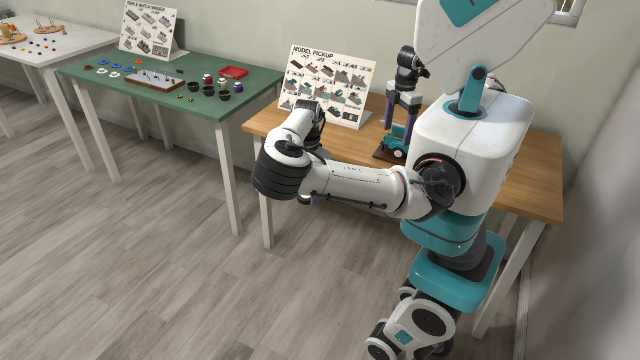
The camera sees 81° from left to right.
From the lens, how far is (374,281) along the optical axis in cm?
204.3

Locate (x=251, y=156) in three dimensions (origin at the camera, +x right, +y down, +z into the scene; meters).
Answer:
(-0.501, -0.172, 2.729)

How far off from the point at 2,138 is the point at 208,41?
6.921 feet

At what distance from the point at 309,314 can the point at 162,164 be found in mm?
1691

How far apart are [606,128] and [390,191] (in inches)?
54.94

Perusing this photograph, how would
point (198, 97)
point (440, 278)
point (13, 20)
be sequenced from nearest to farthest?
point (440, 278) < point (198, 97) < point (13, 20)

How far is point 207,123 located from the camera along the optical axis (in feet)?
9.02

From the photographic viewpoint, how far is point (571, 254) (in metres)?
1.47

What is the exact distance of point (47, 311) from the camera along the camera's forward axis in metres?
1.85

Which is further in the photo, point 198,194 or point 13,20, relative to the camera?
point 13,20

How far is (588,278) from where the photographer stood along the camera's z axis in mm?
1236

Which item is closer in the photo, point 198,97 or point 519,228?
point 198,97

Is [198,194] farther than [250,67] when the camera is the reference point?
Yes

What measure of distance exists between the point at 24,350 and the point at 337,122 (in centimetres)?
175.9

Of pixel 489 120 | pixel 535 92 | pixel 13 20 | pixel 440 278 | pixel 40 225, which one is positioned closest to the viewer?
pixel 489 120

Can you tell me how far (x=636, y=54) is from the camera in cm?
141.5

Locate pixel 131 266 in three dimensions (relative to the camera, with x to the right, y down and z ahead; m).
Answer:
(-1.050, 0.482, 2.079)

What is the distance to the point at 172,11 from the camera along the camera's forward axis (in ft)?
7.19

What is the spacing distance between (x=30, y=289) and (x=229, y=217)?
1085 millimetres

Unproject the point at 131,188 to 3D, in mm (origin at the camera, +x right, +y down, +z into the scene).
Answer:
(-1316, 59, 2605)

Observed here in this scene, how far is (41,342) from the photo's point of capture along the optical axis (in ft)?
5.67

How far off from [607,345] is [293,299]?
1.32 meters

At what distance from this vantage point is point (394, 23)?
1.76 meters
